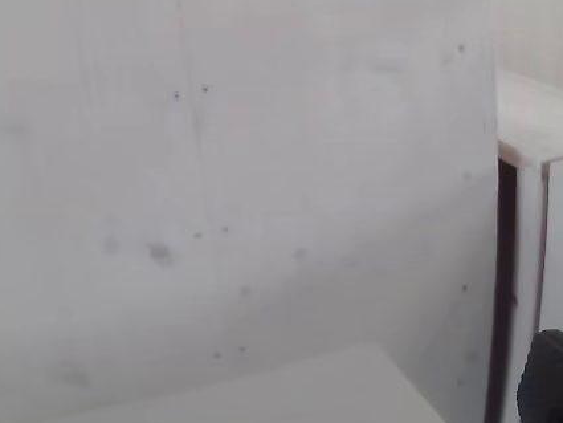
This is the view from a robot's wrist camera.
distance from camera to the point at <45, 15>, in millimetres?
483 millimetres
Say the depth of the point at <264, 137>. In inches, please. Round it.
23 inches
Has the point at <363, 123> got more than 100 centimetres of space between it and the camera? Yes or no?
no
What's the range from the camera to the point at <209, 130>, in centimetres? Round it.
57 centimetres
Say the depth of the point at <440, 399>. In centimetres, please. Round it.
80 centimetres
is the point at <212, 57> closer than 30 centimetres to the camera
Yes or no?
no
